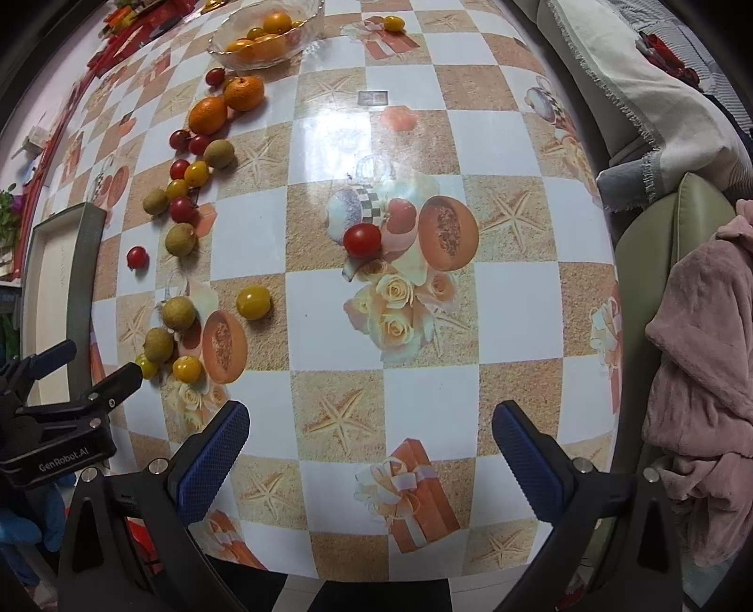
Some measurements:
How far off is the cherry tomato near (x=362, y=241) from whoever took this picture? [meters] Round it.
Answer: Close to 0.17 meters.
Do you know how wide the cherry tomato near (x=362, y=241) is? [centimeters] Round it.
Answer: 2 centimeters or so.
